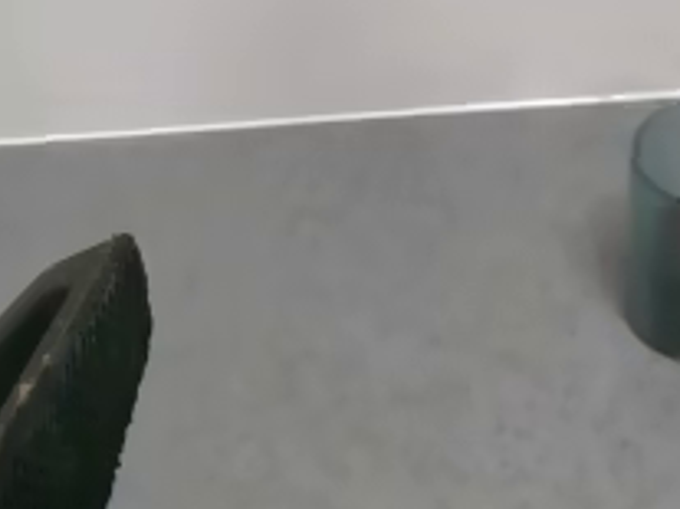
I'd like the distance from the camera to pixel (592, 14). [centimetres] It's 66.0 centimetres away.
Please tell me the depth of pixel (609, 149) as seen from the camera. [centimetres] Maybe 66.3 centimetres.
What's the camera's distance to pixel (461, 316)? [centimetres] Roughly 57.0 centimetres.
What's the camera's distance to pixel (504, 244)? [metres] Around 0.609 metres.
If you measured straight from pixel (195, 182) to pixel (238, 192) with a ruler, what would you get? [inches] The distance is about 1.2 inches.
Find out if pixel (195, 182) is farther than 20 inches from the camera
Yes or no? yes
